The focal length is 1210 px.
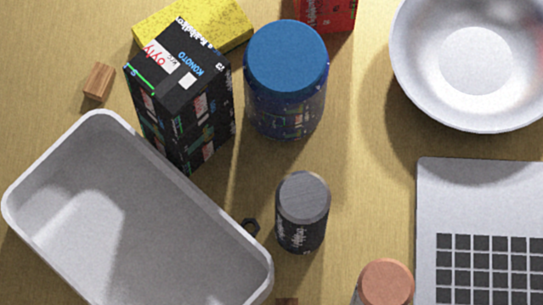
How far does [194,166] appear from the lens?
1269 millimetres

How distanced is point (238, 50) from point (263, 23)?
4.2 centimetres

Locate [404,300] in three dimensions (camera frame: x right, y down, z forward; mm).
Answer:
(121, 135, 1109)

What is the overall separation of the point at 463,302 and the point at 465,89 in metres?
0.235

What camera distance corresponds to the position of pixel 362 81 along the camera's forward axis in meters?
1.319

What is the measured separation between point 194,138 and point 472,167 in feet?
0.981

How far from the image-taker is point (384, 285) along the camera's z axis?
111.3 centimetres

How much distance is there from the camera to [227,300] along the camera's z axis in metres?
1.241

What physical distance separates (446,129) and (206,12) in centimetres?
28.8

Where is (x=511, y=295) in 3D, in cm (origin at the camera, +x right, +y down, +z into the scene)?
(24.3, 14.5, 123.3)

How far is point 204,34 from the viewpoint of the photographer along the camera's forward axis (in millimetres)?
1308

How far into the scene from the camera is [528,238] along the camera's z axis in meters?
1.253

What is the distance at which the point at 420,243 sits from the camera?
1251 millimetres

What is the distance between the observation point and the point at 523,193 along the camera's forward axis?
126.7 centimetres

